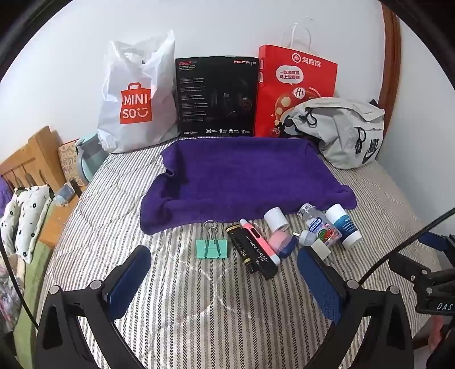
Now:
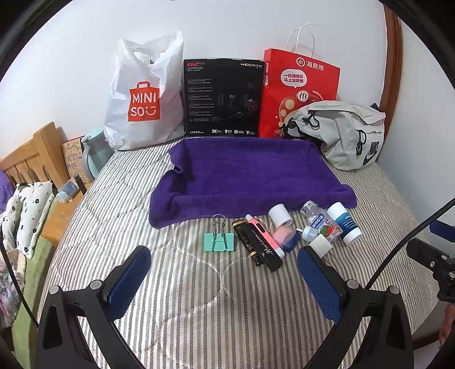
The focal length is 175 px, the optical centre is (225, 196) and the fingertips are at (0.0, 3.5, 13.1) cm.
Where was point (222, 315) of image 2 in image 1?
[216, 324]
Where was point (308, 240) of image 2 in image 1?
[306, 245]
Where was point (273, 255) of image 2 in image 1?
[268, 262]
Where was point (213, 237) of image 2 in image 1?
[206, 244]
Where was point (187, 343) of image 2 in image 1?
[180, 352]
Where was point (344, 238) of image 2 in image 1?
[343, 242]
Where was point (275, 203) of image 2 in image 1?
[271, 206]
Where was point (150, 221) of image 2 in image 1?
[141, 228]
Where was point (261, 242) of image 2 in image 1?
[256, 249]
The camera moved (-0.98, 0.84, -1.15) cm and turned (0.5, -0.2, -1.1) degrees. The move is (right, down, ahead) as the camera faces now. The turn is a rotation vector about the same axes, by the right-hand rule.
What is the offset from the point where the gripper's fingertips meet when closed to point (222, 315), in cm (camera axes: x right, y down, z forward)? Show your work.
Match in image 1: (216, 324)
Lens distortion: too large to triangulate
Depth by eye ≈ 17.3 cm
Right of the camera ≈ -0.3 cm
Down from the camera ≈ 14.1 cm
From the fingertips = (right, down, depth) − fingertips = (-0.3, 14.1, 17.3) − (0.0, 3.5, 13.1) = (-0.3, 10.6, 4.2) cm
Between the fingers? no
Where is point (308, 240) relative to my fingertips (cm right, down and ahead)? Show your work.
Match in image 1: (306, 245)
Lens distortion: too large to triangulate
Depth by eye ≈ 23.7 cm
Right of the camera ≈ 12.7 cm
Down from the camera ≈ 6.7 cm
From the fingertips = (right, down, depth) − fingertips = (12.7, 6.7, 23.7) − (0.0, 3.5, 13.1) = (12.7, 3.2, 10.6) cm
Between the fingers? no
